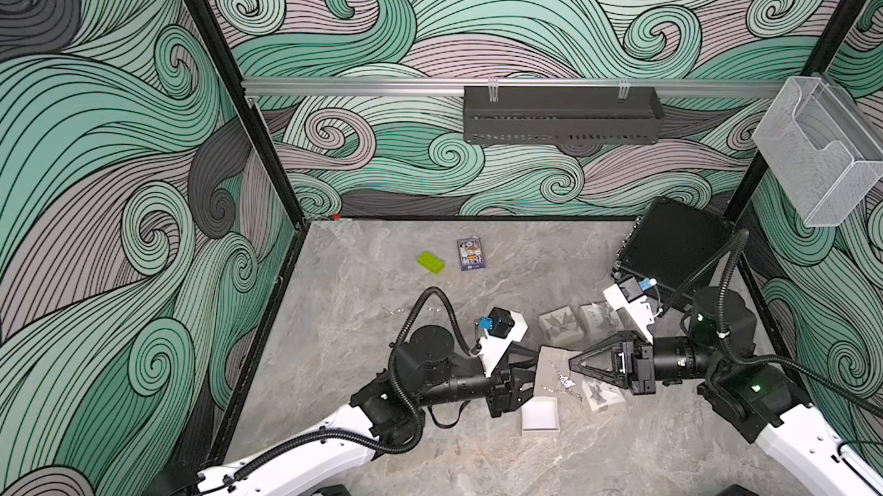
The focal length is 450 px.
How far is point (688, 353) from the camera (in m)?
0.589
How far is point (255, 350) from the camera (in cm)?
104.5
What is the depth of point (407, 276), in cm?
111.9
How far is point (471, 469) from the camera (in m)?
0.826
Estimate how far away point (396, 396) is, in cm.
57.9
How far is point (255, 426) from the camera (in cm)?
87.8
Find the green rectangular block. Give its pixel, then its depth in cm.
(427, 259), 112.0 cm
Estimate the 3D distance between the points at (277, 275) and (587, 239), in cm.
81.1
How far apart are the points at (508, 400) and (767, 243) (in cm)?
85.3
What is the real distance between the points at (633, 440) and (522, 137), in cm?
68.2
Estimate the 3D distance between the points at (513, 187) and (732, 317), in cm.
76.3
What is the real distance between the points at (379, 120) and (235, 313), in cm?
53.5
